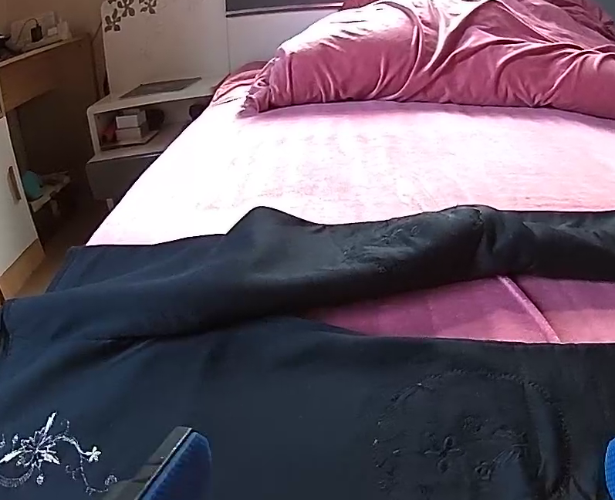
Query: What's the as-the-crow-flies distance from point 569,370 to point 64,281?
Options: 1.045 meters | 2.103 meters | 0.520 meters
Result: 0.520 meters
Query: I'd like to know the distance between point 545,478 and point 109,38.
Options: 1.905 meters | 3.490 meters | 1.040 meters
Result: 1.905 meters
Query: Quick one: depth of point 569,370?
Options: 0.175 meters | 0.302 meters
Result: 0.302 meters
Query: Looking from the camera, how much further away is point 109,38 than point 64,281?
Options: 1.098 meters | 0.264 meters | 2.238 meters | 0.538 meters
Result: 1.098 meters
